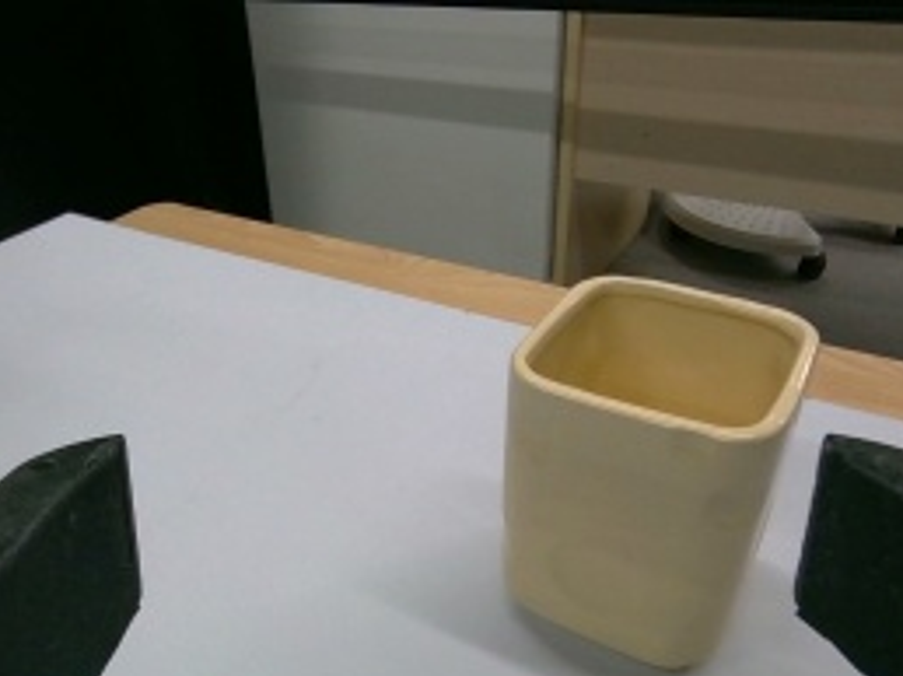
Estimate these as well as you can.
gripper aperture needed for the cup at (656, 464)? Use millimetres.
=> roughly 79 mm
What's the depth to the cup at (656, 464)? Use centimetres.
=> roughly 21.2 cm
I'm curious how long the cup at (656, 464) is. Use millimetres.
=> roughly 127 mm
